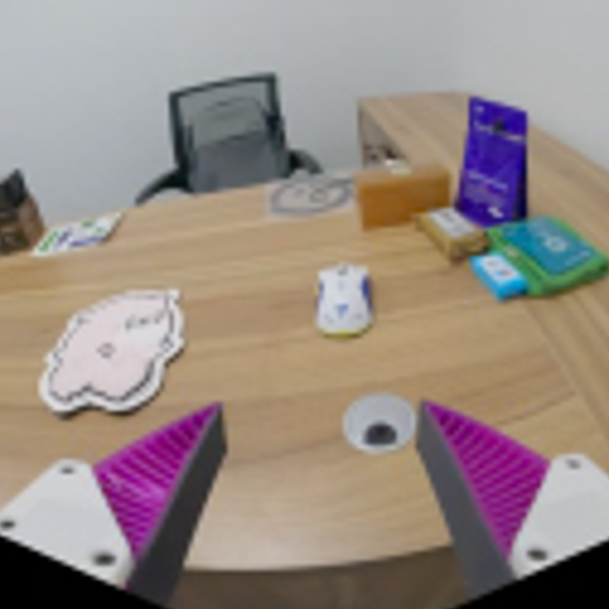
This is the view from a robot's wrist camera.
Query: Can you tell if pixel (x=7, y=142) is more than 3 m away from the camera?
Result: No.
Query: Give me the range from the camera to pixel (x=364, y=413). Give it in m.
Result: 0.387 m.
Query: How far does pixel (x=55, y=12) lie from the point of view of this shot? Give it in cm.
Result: 140.6 cm.
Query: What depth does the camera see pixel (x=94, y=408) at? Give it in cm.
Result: 42.3 cm.
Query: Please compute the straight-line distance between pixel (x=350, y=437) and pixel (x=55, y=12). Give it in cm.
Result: 221.9 cm.
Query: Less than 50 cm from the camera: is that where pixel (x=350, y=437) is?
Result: Yes.
